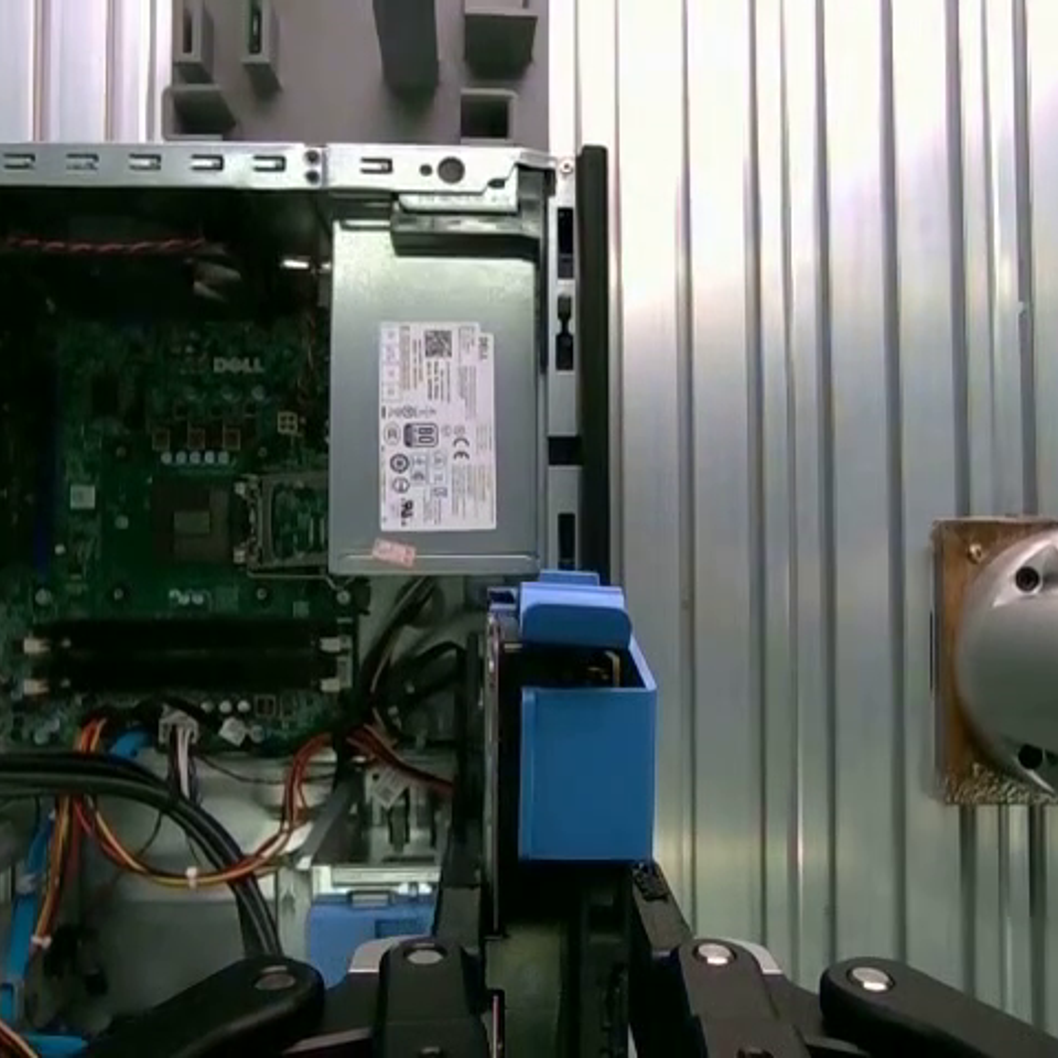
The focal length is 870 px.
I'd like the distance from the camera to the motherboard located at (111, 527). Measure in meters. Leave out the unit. 0.454
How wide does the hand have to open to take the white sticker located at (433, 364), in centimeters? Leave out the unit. 4.2
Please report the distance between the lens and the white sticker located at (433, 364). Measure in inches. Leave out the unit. 12.7
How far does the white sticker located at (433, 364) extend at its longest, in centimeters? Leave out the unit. 7.6
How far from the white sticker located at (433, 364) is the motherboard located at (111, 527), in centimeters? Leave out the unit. 23.0
